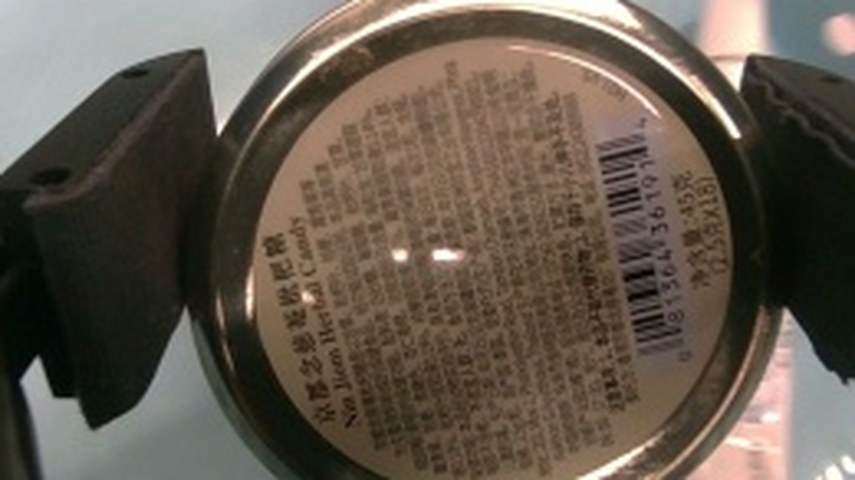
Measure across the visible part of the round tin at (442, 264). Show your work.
Physical span ≈ 5.9 cm
Opposite edges: (198, 292), (760, 228)
Apparent span = √((760 - 198)² + (292 - 228)²) = 566 px
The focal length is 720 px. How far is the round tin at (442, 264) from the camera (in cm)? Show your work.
Depth = focal length · physical span / apparent span = 720 · 5.9 / 566 = 7.5 cm
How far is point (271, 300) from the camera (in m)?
0.072
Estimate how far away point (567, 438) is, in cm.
7.5
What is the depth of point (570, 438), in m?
0.075
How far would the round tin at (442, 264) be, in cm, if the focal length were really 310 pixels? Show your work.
Depth = focal length · physical span / apparent span = 310 · 5.9 / 566 = 3.2 cm
